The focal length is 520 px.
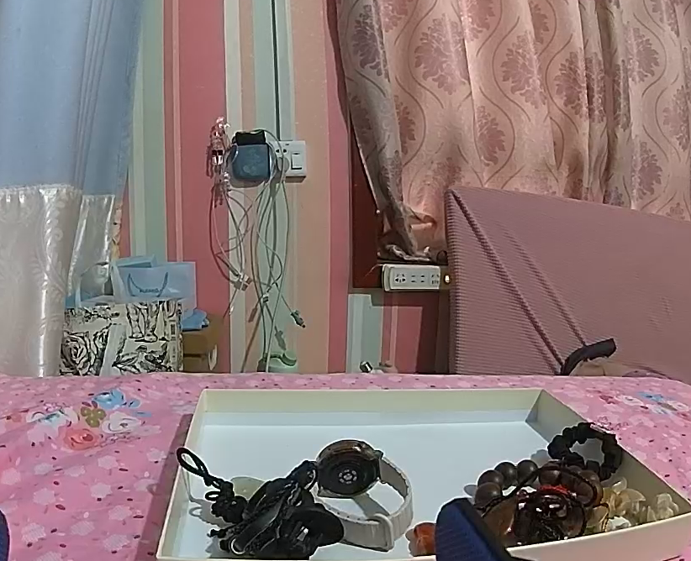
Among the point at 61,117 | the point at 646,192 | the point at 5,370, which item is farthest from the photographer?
the point at 646,192

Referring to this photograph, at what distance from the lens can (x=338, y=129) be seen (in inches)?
48.47

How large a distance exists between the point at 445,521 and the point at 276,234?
1.16 meters

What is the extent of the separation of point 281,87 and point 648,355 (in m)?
1.20

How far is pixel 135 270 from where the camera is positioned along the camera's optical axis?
1.11 meters

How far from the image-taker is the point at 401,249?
4.228 ft

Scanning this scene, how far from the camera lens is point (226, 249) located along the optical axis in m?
1.22

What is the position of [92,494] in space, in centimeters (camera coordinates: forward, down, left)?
(29.1, 13.9, 16.3)

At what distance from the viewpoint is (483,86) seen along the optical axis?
1.26 meters

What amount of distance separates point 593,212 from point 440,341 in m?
0.57

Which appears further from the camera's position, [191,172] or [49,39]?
[191,172]

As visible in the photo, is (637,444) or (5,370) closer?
(637,444)

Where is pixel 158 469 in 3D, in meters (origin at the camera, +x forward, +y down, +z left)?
(0.338, 0.135, 0.131)

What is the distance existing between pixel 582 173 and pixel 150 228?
1.15 meters

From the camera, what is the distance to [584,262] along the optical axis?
1.28m

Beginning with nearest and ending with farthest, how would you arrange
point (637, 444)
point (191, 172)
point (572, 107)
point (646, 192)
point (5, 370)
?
point (637, 444) → point (5, 370) → point (191, 172) → point (572, 107) → point (646, 192)

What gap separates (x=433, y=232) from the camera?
130.1 cm

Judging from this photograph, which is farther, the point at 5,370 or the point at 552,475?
the point at 5,370

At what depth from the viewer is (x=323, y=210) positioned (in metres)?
1.25

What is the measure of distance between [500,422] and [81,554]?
38.3 centimetres

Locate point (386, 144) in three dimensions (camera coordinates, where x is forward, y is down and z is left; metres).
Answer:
(1.186, -0.316, -0.104)

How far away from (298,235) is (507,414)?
844 mm

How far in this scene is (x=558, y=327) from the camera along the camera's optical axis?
123.8 centimetres
